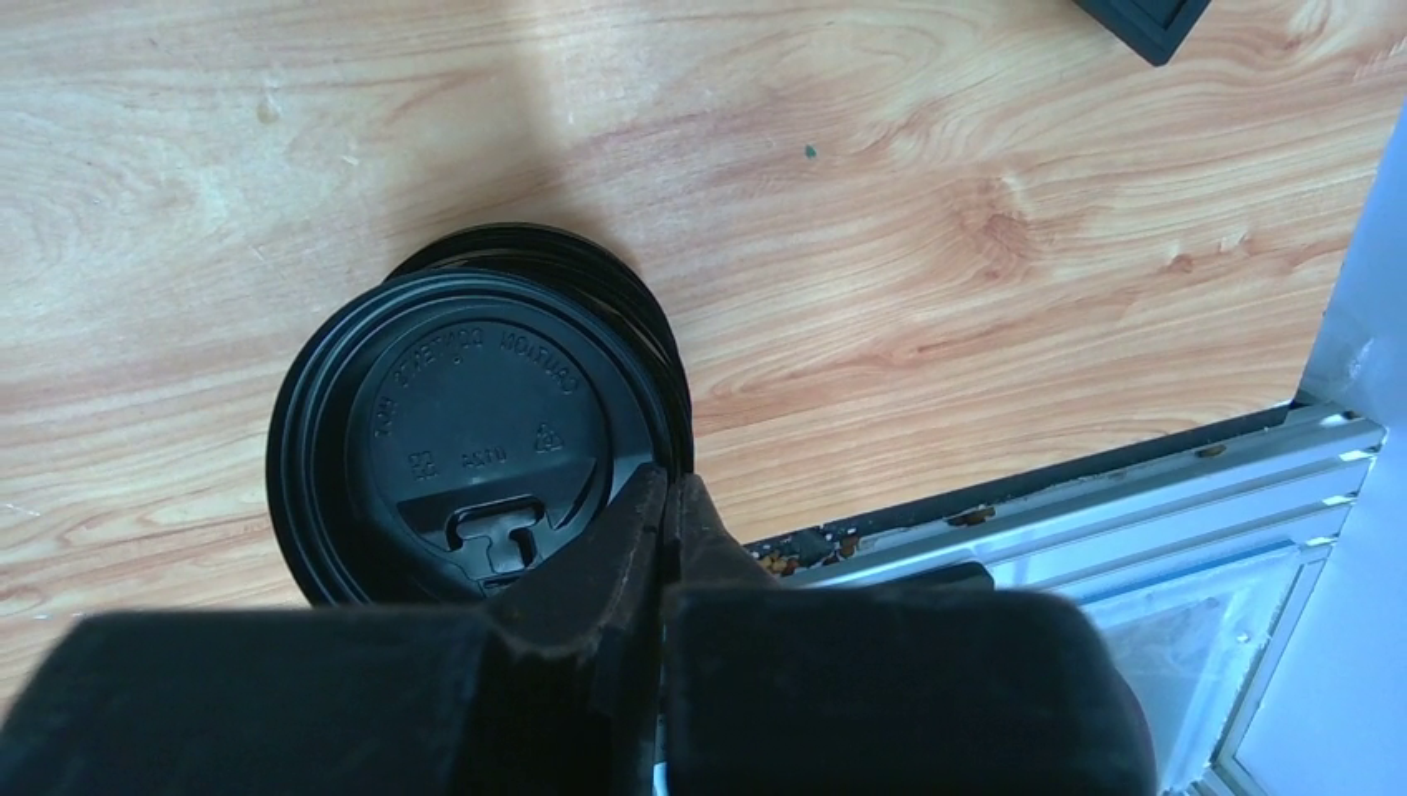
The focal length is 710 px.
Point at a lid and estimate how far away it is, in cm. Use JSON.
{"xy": [481, 397], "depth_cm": 15.5}
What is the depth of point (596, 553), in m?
0.096
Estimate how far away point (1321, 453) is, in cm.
35.5
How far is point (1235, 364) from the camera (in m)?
0.304
